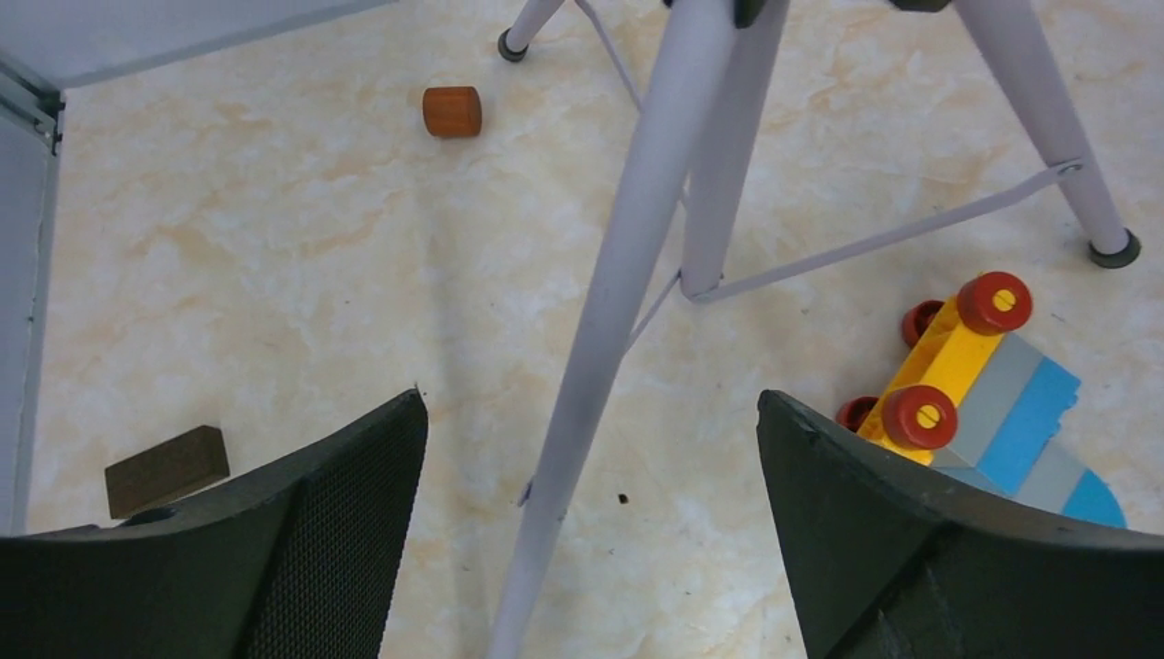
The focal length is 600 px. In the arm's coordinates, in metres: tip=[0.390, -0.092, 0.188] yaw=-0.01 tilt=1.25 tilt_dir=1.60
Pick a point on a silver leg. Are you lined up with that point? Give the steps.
Silver leg: pixel (700, 30)
Spot straight below the gripper: (593, 409)
Gap right in the picture ~ 0.026 m
Gap up in the picture ~ 0.051 m
Picture right, in the arm's axes = (cos(yaw), sin(yaw)) = (cos(-0.01), sin(-0.01)) = (1.000, -0.010)
Picture up, in the arm's axes = (-sin(yaw), cos(yaw)) = (0.010, 1.000)
Move = gap right * picture right + gap up * picture up = 0.026 * (1.000, -0.010) + 0.051 * (0.010, 1.000) = (0.027, 0.051) m
New position = tip + move = (0.390, -0.092) + (0.027, 0.051) = (0.417, -0.041) m
Length of the move = sqrt(0.027**2 + 0.051**2) = 0.058 m
Lined up (within 0.02 m)? 0.058 >= 0.02, so no
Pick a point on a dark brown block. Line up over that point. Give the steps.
Dark brown block: pixel (172, 470)
Spot straight below the gripper: (593, 409)
Gap right in the picture ~ -0.247 m
Gap up in the picture ~ 0.011 m, ignoring height (the point only appears below the landing spot because of the viewpoint)
Picture right, in the arm's axes = (cos(yaw), sin(yaw)) = (cos(-0.01), sin(-0.01)) = (1.000, -0.010)
Picture up, in the arm's axes = (-sin(yaw), cos(yaw)) = (0.010, 1.000)
Move = gap right * picture right + gap up * picture up = -0.247 * (1.000, -0.010) + 0.011 * (0.010, 1.000) = (-0.247, 0.013) m
New position = tip + move = (0.390, -0.092) + (-0.247, 0.013) = (0.143, -0.079) m
Length of the move = sqrt((-0.247)**2 + 0.013**2) = 0.247 m
Lined up before moving (within 0.02 m)? 0.247 >= 0.02, so no
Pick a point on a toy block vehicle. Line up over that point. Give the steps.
Toy block vehicle: pixel (968, 411)
Spot straight below the gripper: (593, 409)
Gap right in the picture ~ 0.152 m
Gap up in the picture ~ 0.026 m
Picture right, in the arm's axes = (cos(yaw), sin(yaw)) = (cos(-0.01), sin(-0.01)) = (1.000, -0.010)
Picture up, in the arm's axes = (-sin(yaw), cos(yaw)) = (0.010, 1.000)
Move = gap right * picture right + gap up * picture up = 0.152 * (1.000, -0.010) + 0.026 * (0.010, 1.000) = (0.152, 0.024) m
New position = tip + move = (0.390, -0.092) + (0.152, 0.024) = (0.542, -0.068) m
Length of the move = sqrt(0.152**2 + 0.024**2) = 0.154 m
Lined up before moving (within 0.02 m)? 0.154 >= 0.02, so no
